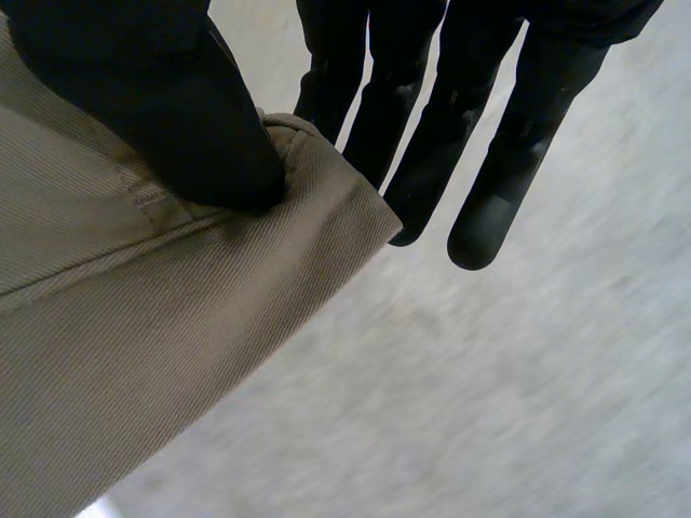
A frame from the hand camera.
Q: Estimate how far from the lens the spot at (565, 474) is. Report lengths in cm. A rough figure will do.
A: 64 centimetres.
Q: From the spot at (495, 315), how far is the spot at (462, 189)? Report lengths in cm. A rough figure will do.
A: 22 centimetres.
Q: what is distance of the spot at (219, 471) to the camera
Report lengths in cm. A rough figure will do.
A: 66 centimetres.
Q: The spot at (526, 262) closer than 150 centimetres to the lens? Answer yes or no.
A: Yes.
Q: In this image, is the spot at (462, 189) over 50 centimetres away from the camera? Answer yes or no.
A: Yes.
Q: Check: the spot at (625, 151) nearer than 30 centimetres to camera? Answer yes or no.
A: No.
